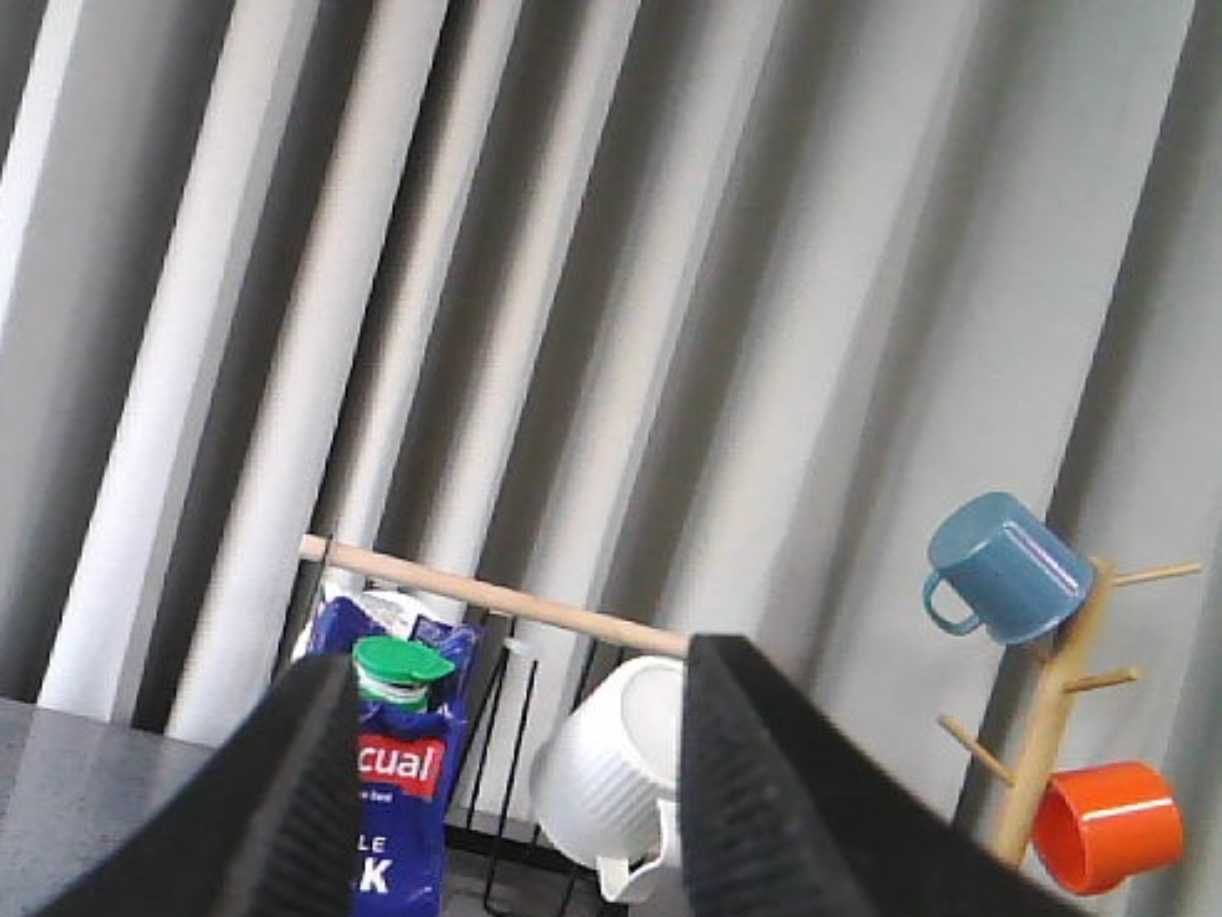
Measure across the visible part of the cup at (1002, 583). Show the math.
True size ≈ 9.3 cm
Endpoints: (937, 529), (1054, 626)
Size in pixels = sqrt((1054 - 937)^2 + (626 - 529)^2) = 152 px
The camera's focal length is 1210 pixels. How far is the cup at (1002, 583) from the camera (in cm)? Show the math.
Depth = focal length * true size / size in pixels = 1210 * 9.3 / 152 = 74.0 cm
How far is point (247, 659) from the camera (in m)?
0.81
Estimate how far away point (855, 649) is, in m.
0.88
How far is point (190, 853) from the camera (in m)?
0.08
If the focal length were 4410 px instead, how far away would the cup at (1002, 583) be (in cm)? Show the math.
Depth = focal length * true size / size in pixels = 4410 * 9.3 / 152 = 269.8 cm
